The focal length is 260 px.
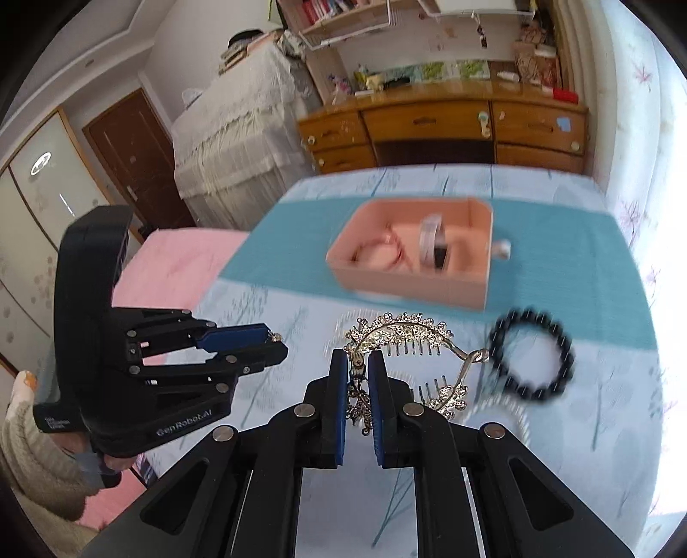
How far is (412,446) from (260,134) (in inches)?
54.04

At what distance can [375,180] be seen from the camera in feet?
1.604

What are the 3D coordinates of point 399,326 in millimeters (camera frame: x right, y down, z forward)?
(24, 17, 142)

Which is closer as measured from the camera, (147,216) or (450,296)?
(450,296)

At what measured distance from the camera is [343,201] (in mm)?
470

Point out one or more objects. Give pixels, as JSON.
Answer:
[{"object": "black bead bracelet", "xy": [533, 356]}]

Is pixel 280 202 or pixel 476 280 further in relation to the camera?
pixel 280 202

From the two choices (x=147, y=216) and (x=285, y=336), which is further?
(x=147, y=216)

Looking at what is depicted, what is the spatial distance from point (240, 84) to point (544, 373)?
171.5cm

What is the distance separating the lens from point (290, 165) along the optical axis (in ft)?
3.883

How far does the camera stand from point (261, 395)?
264mm

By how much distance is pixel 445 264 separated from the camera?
0.962 ft

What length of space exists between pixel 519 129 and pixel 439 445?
965mm

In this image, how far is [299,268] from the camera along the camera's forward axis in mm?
384

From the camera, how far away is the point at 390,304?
289 millimetres

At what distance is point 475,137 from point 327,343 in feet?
2.892

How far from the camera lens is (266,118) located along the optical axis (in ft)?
3.442

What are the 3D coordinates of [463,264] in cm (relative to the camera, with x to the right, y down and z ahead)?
(12.7, -3.6, 28.7)
